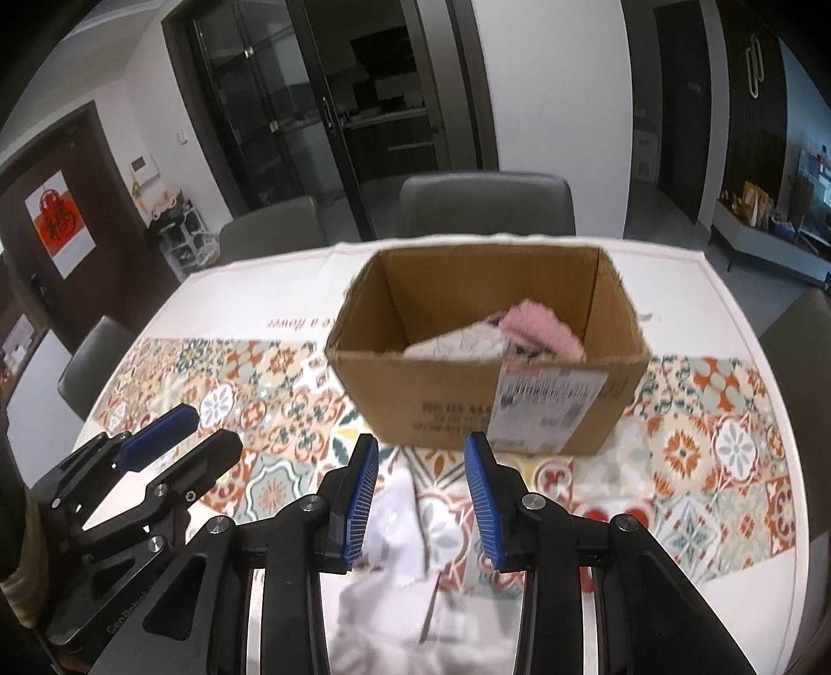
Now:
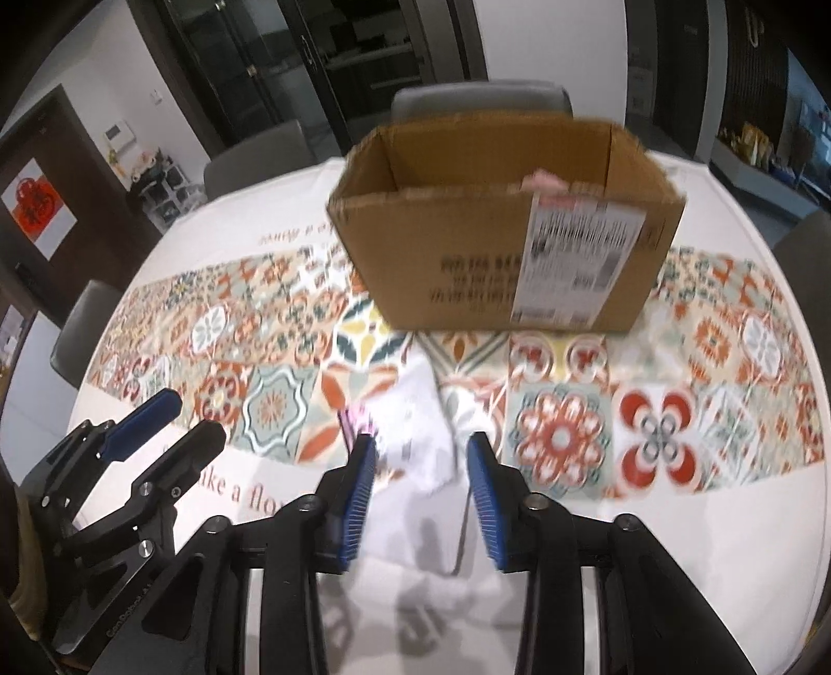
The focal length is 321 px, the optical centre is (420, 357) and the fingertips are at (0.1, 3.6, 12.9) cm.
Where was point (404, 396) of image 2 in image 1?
[387, 503]
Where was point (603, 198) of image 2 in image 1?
[567, 366]
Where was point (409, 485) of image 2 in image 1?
[386, 578]
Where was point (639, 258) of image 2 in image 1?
[603, 404]
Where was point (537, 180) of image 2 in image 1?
[522, 315]
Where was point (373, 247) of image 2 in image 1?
[362, 388]
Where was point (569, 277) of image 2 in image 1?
[536, 420]
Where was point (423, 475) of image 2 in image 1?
[397, 572]
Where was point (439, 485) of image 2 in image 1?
[410, 581]
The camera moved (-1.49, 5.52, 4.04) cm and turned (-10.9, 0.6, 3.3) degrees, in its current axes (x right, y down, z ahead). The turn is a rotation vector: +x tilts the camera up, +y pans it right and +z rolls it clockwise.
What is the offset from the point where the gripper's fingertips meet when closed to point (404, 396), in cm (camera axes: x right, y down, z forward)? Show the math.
Match in image 1: (387, 503)
Lens distortion: too large to triangulate
Depth ~ 24.6 cm
Right of the camera = (x - centre x) * depth / focal length = (404 - 420) * 24.6 / 321 = -1.2 cm
Down from the camera = (y - centre y) * depth / focal length = (396 - 357) * 24.6 / 321 = 3.0 cm
From the fingertips = (right, down, depth) - fingertips = (-1.2, 3.0, 24.6) - (0.1, 3.6, 12.9) = (-1.3, -0.6, 11.7) cm
Between the fingers? no
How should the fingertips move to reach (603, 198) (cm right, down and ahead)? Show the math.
Match in image 1: (567, 366)
Lens distortion: too large to triangulate
Depth ~ 14.3 cm
Right of the camera ~ 10.4 cm
Down from the camera ~ -9.0 cm
From the fingertips = (right, down, depth) - fingertips = (10.4, -9.0, 14.3) - (0.1, 3.6, 12.9) = (10.3, -12.6, 1.4) cm
Between the fingers? no
